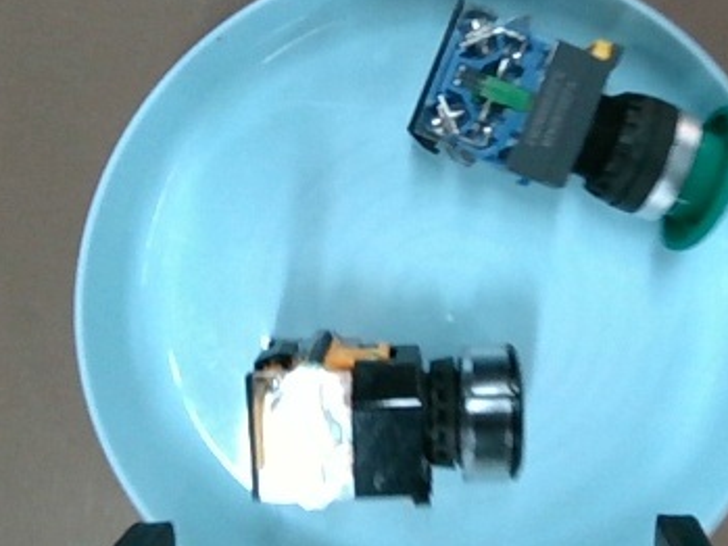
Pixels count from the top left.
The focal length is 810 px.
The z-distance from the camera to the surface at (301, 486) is 20.0 centimetres.
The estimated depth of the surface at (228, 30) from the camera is 18.8 centimetres.
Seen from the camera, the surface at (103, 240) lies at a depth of 20.4 centimetres.
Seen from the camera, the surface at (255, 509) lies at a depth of 22.9 centimetres.
